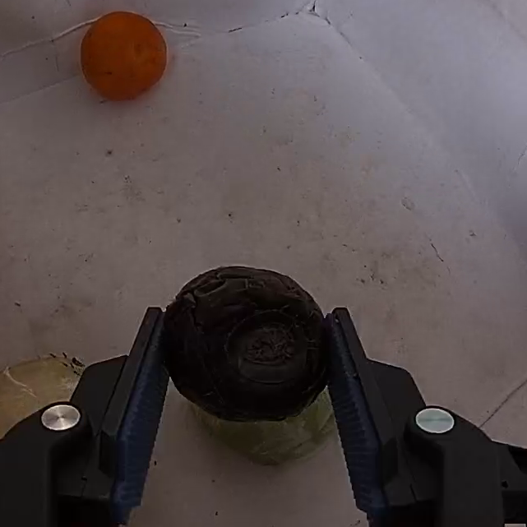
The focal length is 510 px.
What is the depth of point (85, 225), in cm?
20.6
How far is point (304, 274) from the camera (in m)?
0.210
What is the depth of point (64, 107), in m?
0.235
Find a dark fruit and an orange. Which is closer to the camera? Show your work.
Dark fruit: pixel (243, 330), depth ≈ 10.9 cm
Orange: pixel (125, 53), depth ≈ 21.7 cm
Depths: 10.9 < 21.7
Closer to the camera: dark fruit
